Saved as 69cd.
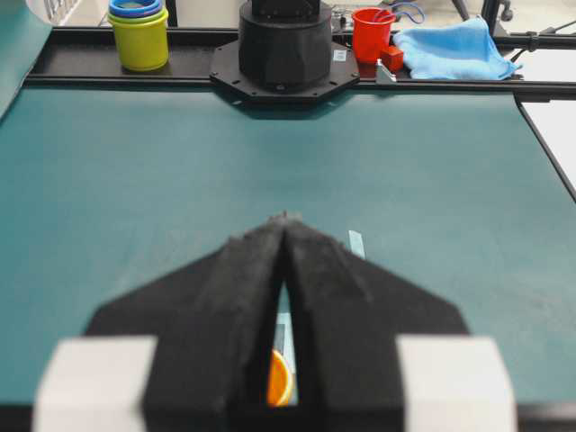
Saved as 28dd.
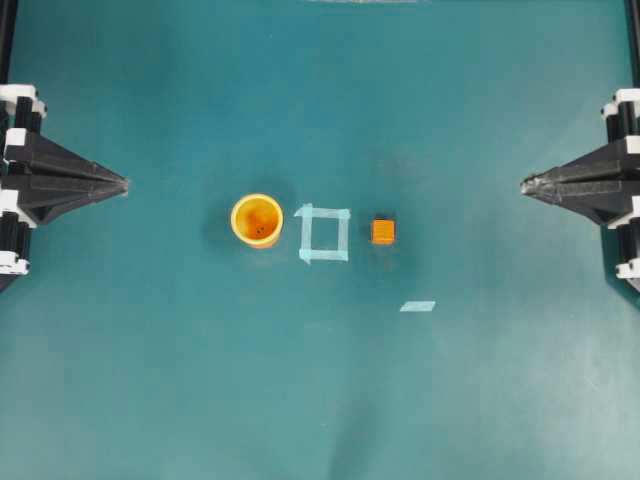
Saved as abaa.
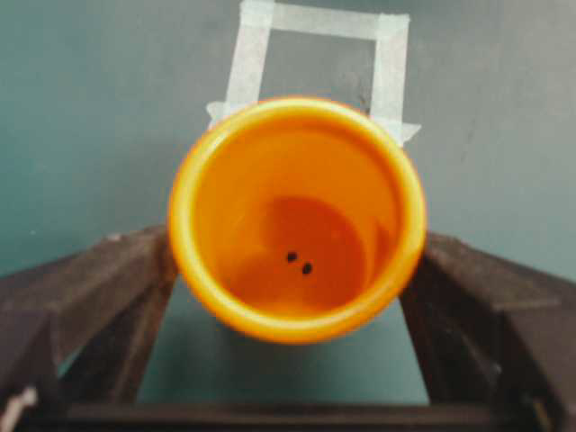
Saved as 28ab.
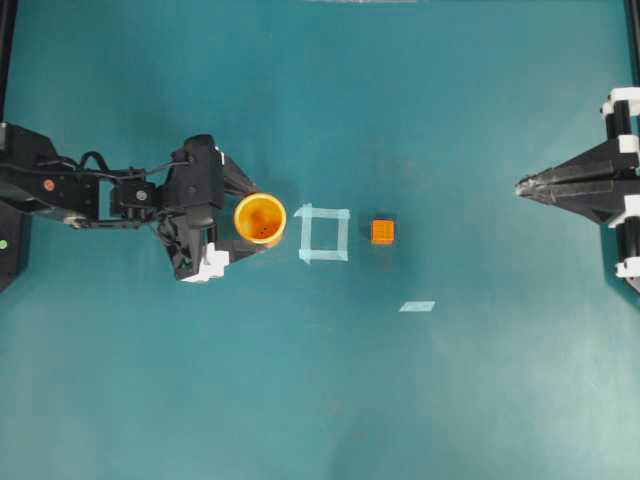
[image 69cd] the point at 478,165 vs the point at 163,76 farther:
the point at 163,76
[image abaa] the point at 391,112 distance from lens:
0.200 metres
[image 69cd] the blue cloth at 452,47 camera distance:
0.884 metres
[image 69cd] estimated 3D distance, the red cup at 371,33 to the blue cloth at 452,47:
0.143 metres
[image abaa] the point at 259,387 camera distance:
0.165 metres
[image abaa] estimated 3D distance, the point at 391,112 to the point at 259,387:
0.103 metres
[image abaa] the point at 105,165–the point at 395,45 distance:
0.113 metres
